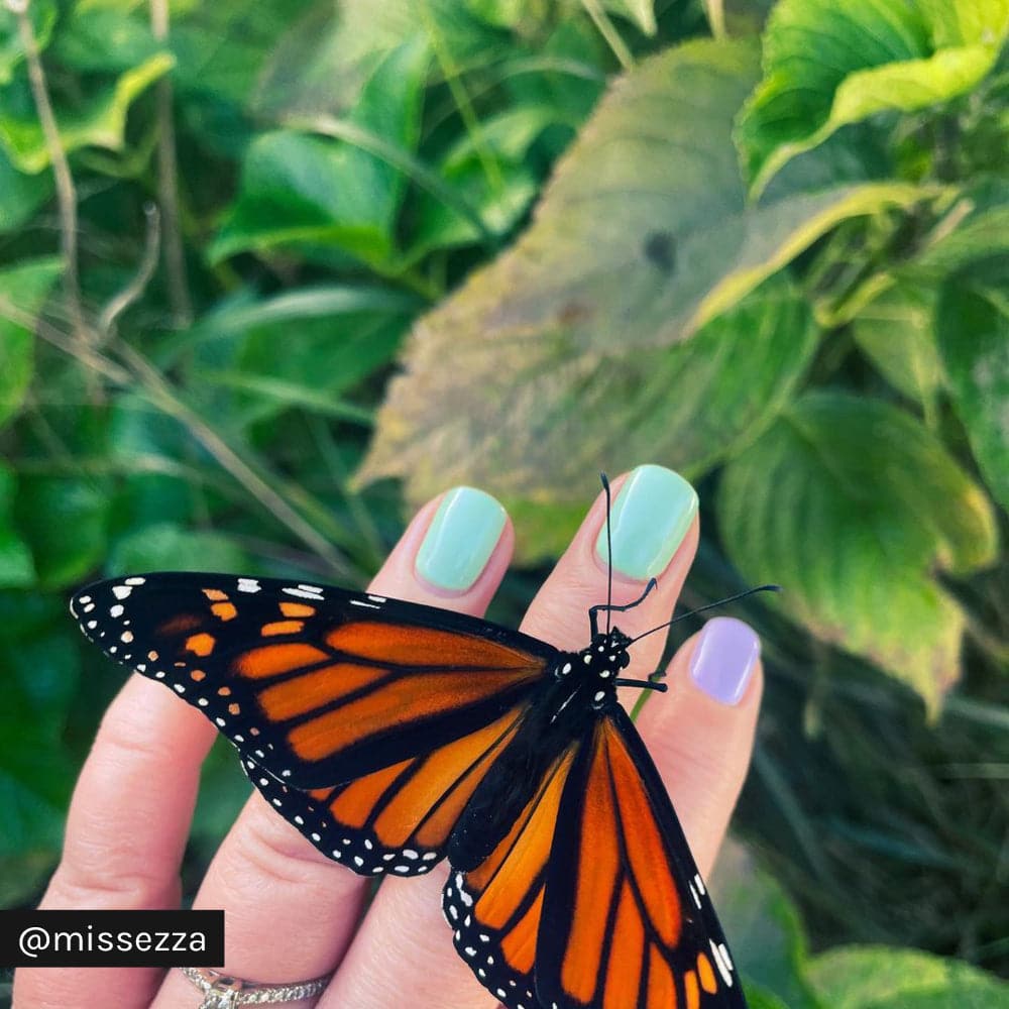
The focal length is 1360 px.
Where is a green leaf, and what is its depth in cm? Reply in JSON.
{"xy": [650, 219], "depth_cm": 15.9}
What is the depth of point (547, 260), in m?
0.16
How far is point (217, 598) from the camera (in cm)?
14.6
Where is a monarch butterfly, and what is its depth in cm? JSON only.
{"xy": [449, 776], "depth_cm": 15.8}
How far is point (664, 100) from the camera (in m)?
0.16
